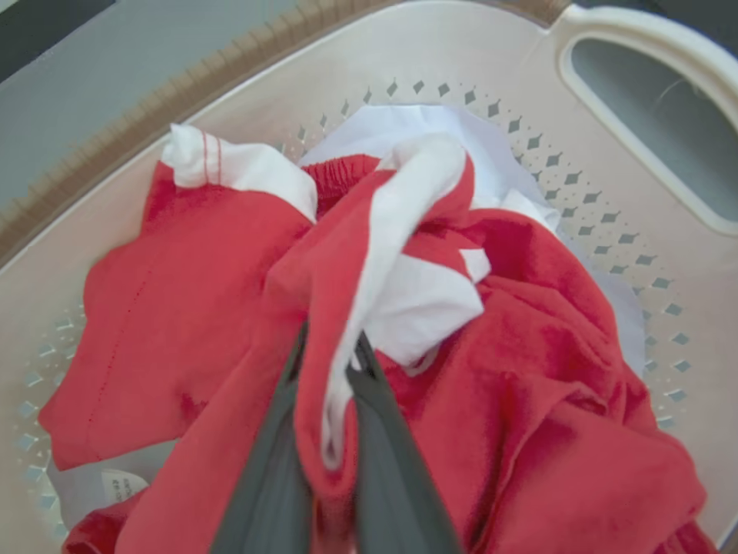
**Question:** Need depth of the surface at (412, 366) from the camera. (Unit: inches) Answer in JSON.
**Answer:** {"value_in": 5.2}

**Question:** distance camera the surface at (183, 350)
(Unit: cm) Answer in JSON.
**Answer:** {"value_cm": 12.6}

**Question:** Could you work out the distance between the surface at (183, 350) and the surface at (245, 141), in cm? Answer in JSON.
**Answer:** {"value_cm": 9.9}

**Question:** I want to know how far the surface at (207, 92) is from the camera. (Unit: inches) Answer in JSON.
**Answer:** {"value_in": 5.5}

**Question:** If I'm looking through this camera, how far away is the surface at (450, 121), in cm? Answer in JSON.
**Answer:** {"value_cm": 21.3}

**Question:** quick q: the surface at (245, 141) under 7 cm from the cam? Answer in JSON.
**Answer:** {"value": false}

